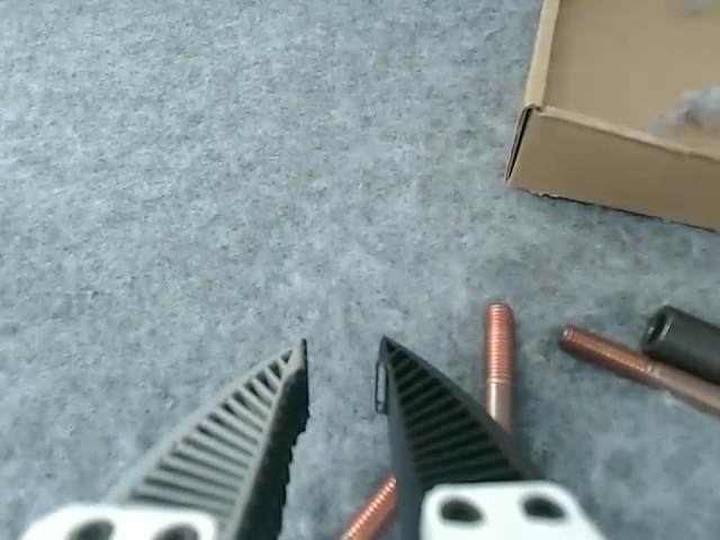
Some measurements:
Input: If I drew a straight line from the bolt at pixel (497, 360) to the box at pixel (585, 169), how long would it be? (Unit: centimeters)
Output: A straight line from the bolt at pixel (497, 360) to the box at pixel (585, 169) would be 7.8 centimeters long.
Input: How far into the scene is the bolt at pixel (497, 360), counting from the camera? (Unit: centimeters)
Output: Relative to the camera, the bolt at pixel (497, 360) sits at a depth of 16.2 centimeters.
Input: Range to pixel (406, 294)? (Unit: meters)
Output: The camera is separated from pixel (406, 294) by 0.182 meters.
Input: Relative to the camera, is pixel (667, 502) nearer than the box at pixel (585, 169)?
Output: Yes.
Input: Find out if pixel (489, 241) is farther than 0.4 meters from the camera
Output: No.
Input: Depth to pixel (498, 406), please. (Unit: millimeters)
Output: In this image, the depth of pixel (498, 406) is roughly 157 millimeters.
